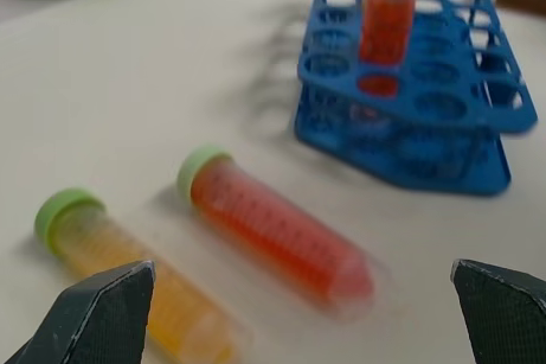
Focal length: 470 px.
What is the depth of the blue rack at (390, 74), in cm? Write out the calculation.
Actual span ≈ 12.0 cm
Edges: (299, 67), (524, 85)
Apparent span = √((524 - 299)² + (85 - 67)²) = 226 px
Distance from the camera = focal length · actual span / apparent span = 470 · 12.0 / 226 = 25.0 cm
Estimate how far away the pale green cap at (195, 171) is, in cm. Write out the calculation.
Actual span ≈ 2.9 cm
Edges: (179, 190), (219, 147)
Apparent span = √((219 - 179)² + (190 - 147)²) = 59 px
Distance from the camera = focal length · actual span / apparent span = 470 · 2.9 / 59 = 23.1 cm
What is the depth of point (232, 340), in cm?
18.4
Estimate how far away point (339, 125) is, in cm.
27.9
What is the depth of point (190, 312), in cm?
18.3
